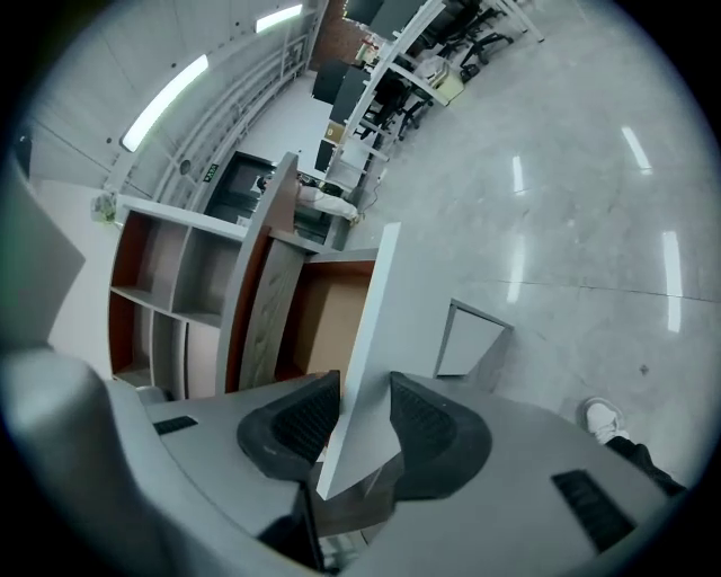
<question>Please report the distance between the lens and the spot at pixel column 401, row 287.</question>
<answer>approx. 10.7 cm</answer>
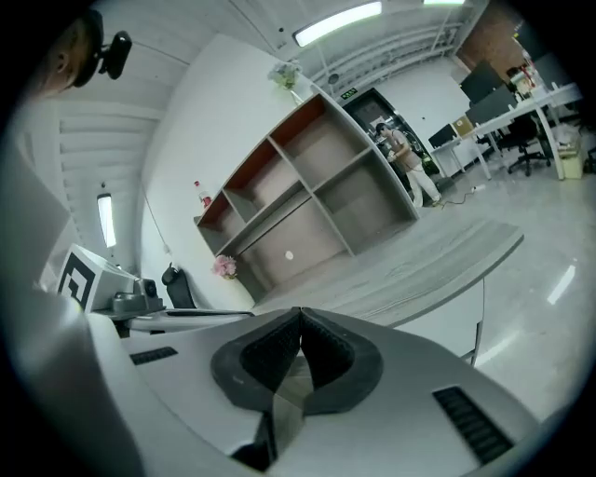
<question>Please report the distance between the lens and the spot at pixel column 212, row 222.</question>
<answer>approx. 78.2 cm</answer>
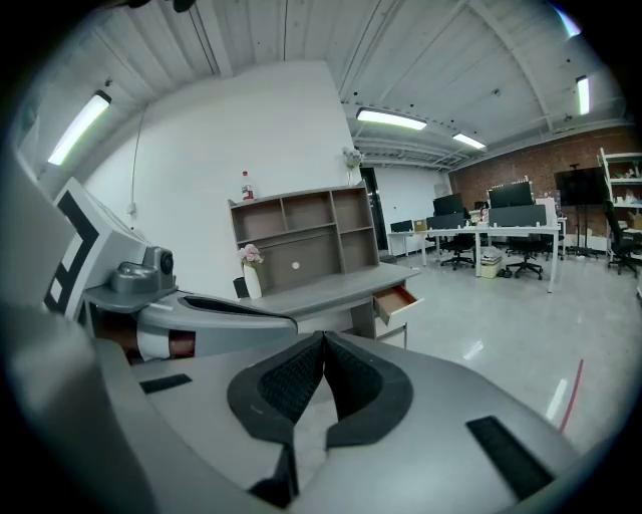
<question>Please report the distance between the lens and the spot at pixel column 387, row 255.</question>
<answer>approx. 386.5 cm</answer>
